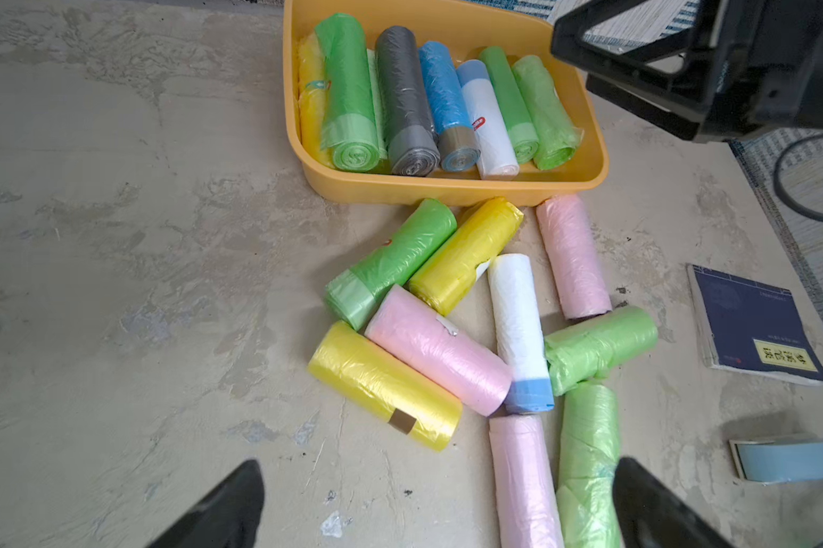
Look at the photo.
[request] Tell me whether the loose yellow roll near [467, 252] sits left of the fingers.
[reply] no
[request] am i left of the loose green roll near [388, 265]
[reply] no
[request] Determine the left-right offset of the pink roll near [437, 348] from the fingertips. I need it in centimetres. Use signs: + is right.
[reply] -0.3
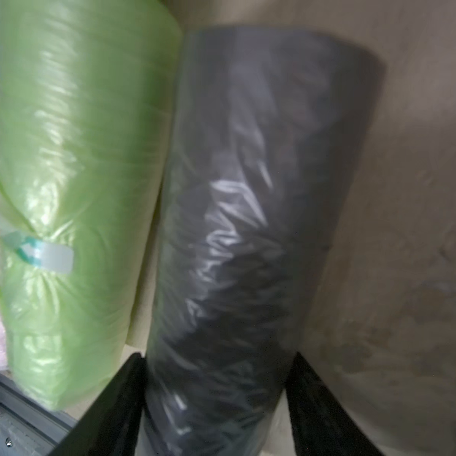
[request] Tell me whether the green roll near [76, 197] sits left of the fingers.
[reply] yes
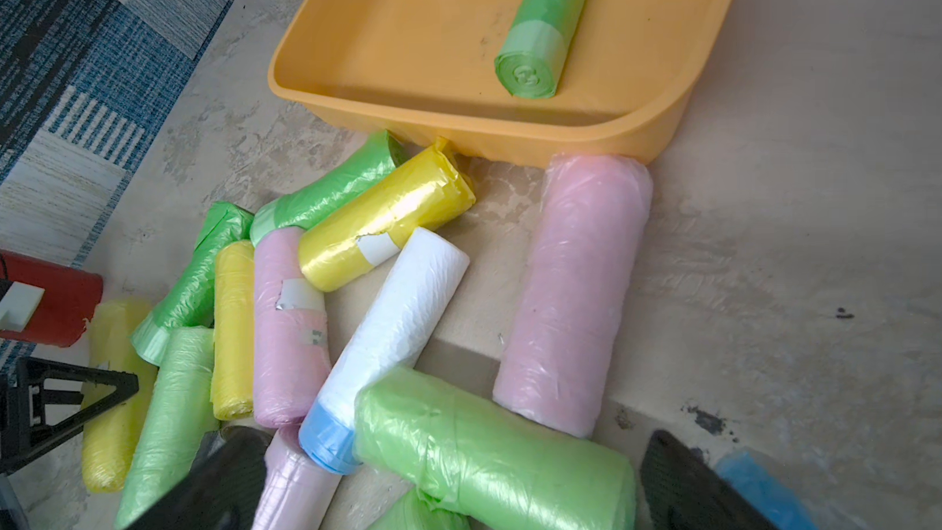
[request] Tell me whether the pink roll near [571, 291] sits left of the fingers.
[reply] no
